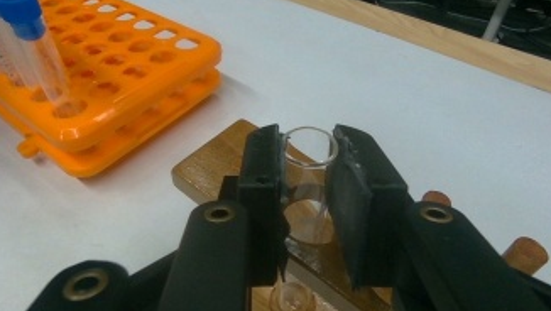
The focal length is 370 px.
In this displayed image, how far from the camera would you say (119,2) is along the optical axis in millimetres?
288

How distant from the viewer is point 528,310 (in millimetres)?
50

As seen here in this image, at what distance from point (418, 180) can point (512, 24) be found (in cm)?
185.5

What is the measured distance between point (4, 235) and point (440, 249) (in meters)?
0.223

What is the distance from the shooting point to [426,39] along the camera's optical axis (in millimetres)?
392

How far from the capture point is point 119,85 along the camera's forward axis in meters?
0.214

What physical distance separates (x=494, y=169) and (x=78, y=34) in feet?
0.978

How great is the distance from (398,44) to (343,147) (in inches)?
11.47

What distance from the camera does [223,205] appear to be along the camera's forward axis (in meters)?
0.072

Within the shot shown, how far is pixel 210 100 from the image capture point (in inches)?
11.05

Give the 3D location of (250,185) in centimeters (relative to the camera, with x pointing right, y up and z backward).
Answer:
(-0.5, -0.6, -7.5)

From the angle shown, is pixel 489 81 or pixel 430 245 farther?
pixel 489 81

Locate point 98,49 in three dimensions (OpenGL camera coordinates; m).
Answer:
(-0.122, 0.073, -0.247)

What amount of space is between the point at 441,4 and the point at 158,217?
165.0 cm

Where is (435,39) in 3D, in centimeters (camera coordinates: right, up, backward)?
(17.2, 12.5, -39.2)

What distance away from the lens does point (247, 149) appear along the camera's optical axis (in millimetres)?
89

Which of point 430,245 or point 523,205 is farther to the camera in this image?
point 523,205

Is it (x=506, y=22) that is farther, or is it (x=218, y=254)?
(x=506, y=22)

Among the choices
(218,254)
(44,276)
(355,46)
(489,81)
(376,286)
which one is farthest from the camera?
(355,46)

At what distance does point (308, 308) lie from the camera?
0.159 meters

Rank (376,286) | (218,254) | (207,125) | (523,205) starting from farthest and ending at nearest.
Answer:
(207,125)
(523,205)
(376,286)
(218,254)

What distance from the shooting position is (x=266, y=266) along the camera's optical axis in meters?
0.083

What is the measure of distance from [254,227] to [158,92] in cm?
16.4
